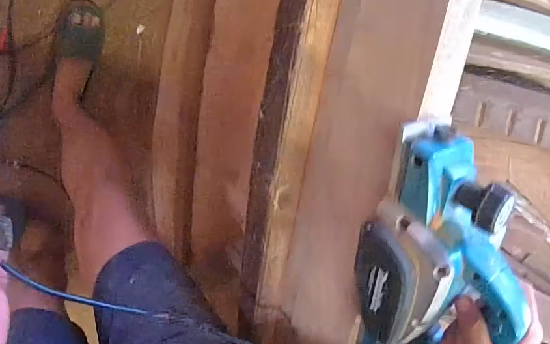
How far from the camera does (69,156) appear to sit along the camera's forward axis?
2.113 ft

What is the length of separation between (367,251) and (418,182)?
7.4 centimetres

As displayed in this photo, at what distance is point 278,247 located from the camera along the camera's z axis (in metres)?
0.49

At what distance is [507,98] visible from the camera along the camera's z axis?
33.69 inches

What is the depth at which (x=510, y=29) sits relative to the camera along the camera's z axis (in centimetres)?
85.7

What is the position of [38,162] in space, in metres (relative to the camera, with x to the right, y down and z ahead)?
(-0.577, -0.047, 0.860)

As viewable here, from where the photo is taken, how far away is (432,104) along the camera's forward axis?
0.33 meters

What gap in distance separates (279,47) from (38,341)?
516mm

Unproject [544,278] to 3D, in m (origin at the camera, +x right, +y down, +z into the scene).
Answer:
(0.889, 0.322, 1.079)

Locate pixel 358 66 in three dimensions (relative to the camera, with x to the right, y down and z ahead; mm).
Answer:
(76, -101, 367)

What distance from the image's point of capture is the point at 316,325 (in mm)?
452

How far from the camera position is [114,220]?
50.0 cm

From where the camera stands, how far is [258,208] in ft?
1.57

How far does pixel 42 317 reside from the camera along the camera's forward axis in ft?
1.73
